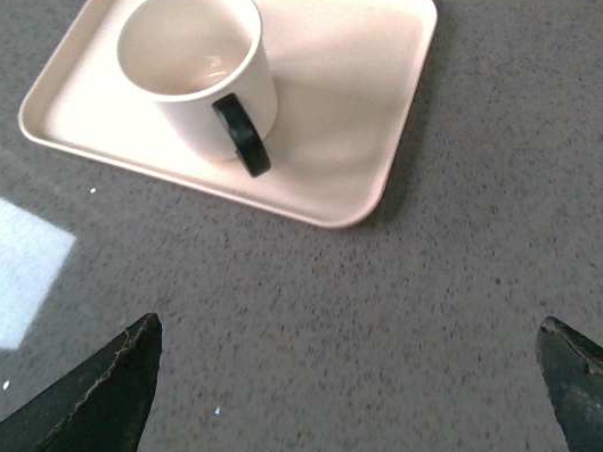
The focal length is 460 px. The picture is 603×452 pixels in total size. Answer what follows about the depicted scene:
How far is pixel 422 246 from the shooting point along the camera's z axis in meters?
0.305

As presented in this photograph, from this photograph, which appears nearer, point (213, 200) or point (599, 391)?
point (599, 391)

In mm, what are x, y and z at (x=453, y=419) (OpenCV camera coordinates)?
(90, 115, 266)

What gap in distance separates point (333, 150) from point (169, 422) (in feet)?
0.707

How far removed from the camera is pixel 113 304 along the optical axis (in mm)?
317

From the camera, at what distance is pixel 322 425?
10.76 inches

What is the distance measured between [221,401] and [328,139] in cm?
19.7

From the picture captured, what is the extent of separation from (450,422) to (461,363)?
0.035m

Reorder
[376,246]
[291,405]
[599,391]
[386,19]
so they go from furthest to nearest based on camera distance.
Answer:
[386,19]
[376,246]
[291,405]
[599,391]

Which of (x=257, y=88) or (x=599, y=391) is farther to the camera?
(x=257, y=88)

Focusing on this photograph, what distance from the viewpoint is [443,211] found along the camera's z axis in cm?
31.2

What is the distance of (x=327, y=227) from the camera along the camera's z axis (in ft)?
1.007

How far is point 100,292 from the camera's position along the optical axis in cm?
32.2

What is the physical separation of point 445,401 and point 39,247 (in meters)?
0.304

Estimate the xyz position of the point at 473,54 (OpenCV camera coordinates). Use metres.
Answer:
(0.137, -0.137, 0.357)

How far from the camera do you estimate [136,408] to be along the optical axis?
0.087m

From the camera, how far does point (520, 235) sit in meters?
0.300

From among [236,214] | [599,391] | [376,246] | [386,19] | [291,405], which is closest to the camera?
[599,391]

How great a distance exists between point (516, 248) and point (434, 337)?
0.082 metres

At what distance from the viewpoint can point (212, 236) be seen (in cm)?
32.7

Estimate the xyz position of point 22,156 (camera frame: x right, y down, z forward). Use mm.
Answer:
(-228, -57, 373)

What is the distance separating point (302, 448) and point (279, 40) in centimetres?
31.1

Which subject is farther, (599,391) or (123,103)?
(123,103)
